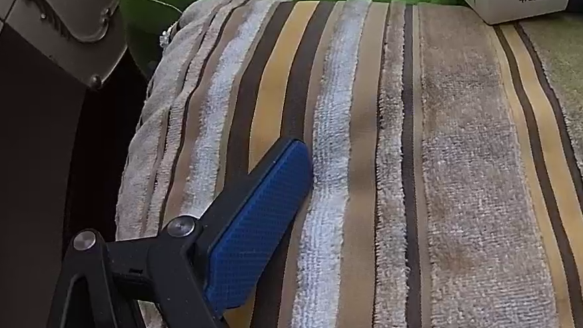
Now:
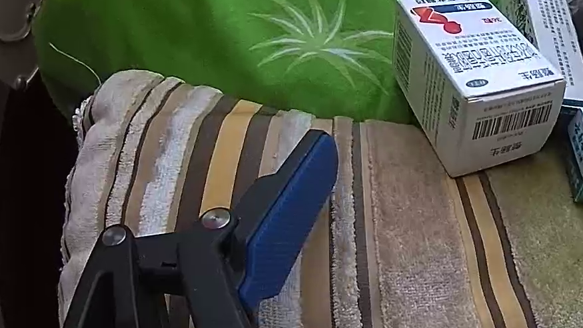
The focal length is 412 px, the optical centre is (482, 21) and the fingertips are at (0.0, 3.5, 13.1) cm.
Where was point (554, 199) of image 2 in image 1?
[582, 41]
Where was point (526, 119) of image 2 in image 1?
out of view
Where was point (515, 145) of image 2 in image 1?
out of view
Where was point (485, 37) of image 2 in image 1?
out of view
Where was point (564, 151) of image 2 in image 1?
out of view
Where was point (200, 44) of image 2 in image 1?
out of view
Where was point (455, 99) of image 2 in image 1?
out of view
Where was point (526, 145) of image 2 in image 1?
out of view
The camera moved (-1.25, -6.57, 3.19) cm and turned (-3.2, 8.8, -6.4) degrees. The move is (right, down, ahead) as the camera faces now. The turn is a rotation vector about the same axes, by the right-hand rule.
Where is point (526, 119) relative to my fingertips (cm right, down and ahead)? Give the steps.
Same point in image 1: out of view, so can't triangulate
Depth by eye ≈ 14.0 cm
Right of the camera = (x - centre x) * depth / focal length = (526 - 482) * 14.0 / 412 = 1.5 cm
Down from the camera = (y - centre y) * depth / focal length = (119 - 21) * 14.0 / 412 = 3.3 cm
From the fingertips = (right, down, depth) - fingertips = (1.5, 3.3, 14.0) - (0.0, 3.5, 13.1) = (1.5, -0.2, 0.9) cm
Between the fingers? maybe
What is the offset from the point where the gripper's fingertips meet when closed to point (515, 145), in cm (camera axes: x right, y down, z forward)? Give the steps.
Same point in image 1: out of view, so can't triangulate
Depth by eye ≈ 14.7 cm
Right of the camera ≈ 1.2 cm
Down from the camera ≈ 4.6 cm
From the fingertips = (right, down, depth) - fingertips = (1.2, 4.6, 14.7) - (0.0, 3.5, 13.1) = (1.2, 1.1, 1.6) cm
Between the fingers? maybe
